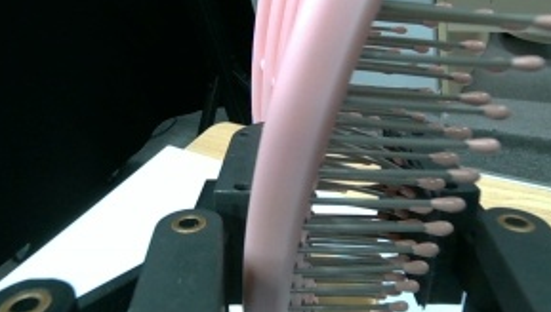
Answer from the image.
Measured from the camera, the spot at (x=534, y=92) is 1.48 m away.
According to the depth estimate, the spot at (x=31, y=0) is 1.14 m from the camera.
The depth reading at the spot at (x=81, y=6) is 1.26 m.
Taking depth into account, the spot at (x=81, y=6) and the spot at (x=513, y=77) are 1.58 m apart.
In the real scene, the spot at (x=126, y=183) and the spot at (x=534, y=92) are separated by 1.51 m, point to point.
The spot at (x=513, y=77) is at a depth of 1.59 m.
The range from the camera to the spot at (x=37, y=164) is 1.25 m.
